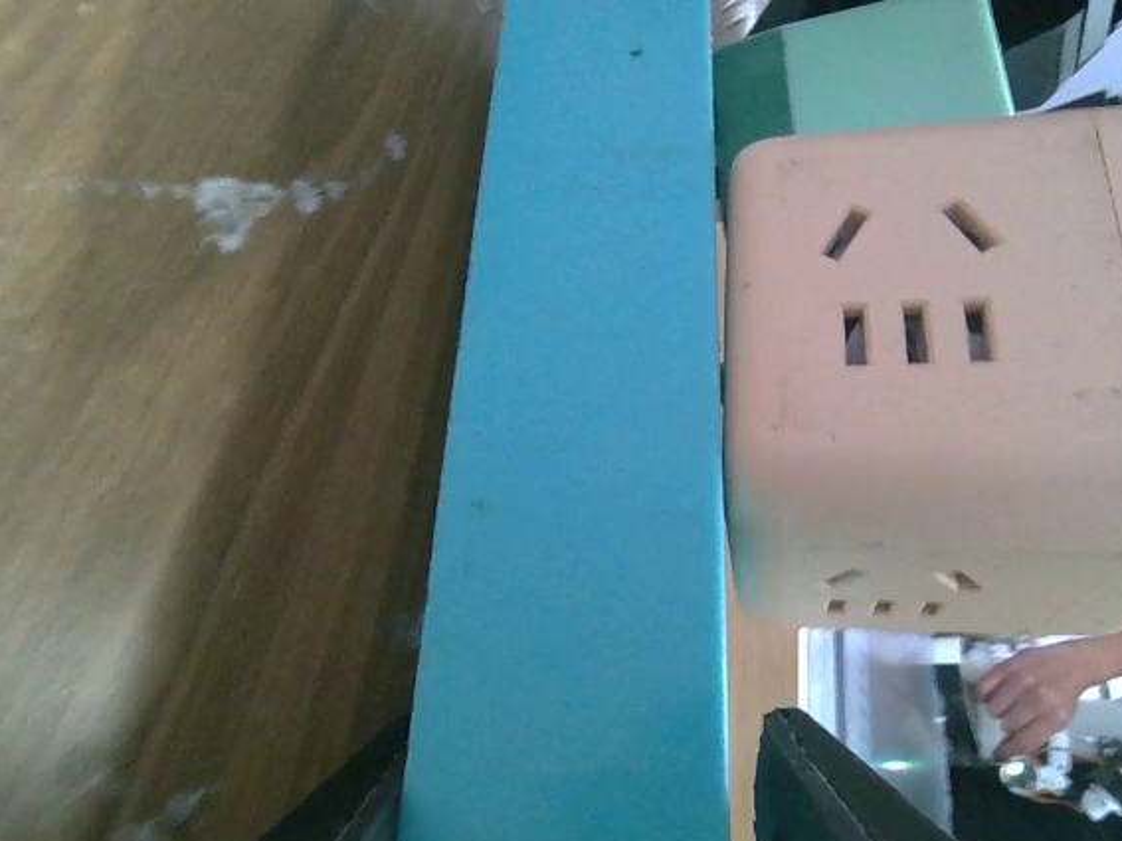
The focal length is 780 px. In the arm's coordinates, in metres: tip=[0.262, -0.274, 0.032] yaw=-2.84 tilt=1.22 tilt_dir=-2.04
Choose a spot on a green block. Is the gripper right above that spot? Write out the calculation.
Green block: pixel (889, 64)
Where the gripper would land: (442, 758)
Offset right in the image ≈ 0.020 m
Offset up in the image ≈ 0.105 m
Image right, in the arm's axes = (cos(yaw), sin(yaw)) = (cos(-2.84), sin(-2.84)) = (-0.955, -0.297)
Image up, in the arm's axes = (-sin(yaw), cos(yaw)) = (0.297, -0.955)
Move = offset right * image right + offset up * image up = 0.020 * (-0.955, -0.297) + 0.105 * (0.297, -0.955) = (0.012, -0.106) m
Goal = tip + move = (0.262, -0.274) + (0.012, -0.106) = (0.274, -0.380) m
Length of the move = sqrt(0.012^2 + (-0.106)^2) = 0.107 m
Lined up (within 0.02 m)? 0.107 >= 0.02, so no
